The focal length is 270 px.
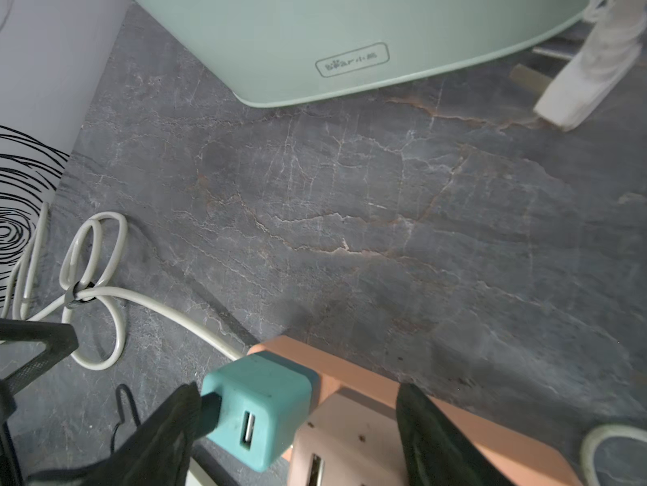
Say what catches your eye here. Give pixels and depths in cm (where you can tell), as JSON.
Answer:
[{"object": "teal laptop charger", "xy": [266, 404], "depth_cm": 9.8}, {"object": "beige adapter", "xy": [341, 437]}]

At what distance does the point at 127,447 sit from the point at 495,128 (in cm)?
19.7

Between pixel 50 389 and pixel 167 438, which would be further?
pixel 50 389

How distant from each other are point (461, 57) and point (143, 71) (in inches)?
13.36

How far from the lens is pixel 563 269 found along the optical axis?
13.7cm

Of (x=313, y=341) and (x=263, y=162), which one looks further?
(x=263, y=162)

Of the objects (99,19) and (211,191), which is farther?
(99,19)

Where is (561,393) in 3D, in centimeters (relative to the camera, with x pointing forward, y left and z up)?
(13.2, -10.6, -6.3)

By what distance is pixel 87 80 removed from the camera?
0.381m

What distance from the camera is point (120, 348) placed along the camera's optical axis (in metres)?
0.251

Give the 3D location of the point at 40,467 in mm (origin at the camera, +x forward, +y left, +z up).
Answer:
(287, 331, -244)

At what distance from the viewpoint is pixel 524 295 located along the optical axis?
0.141 metres

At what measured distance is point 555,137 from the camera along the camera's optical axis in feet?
0.476

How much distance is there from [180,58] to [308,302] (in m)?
0.278

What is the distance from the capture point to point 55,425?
0.285 m

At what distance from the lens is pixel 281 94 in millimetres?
179

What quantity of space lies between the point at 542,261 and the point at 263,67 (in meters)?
0.177

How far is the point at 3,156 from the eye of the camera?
34.7 cm
